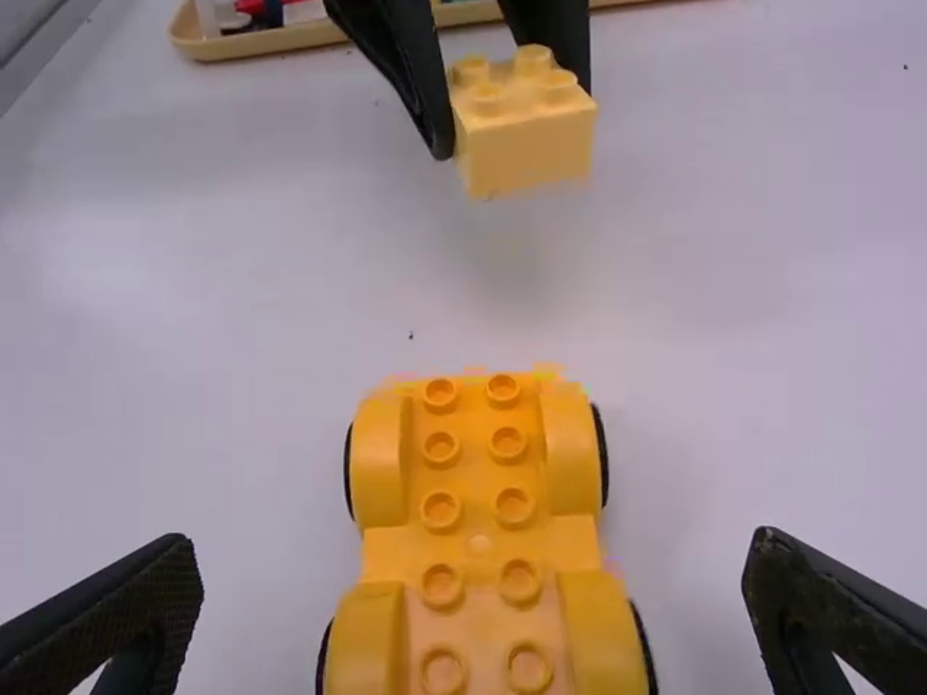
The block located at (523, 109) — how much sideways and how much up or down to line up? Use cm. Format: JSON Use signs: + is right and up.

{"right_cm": 1, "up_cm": 7}

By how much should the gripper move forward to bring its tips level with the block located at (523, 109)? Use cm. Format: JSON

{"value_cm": 7}

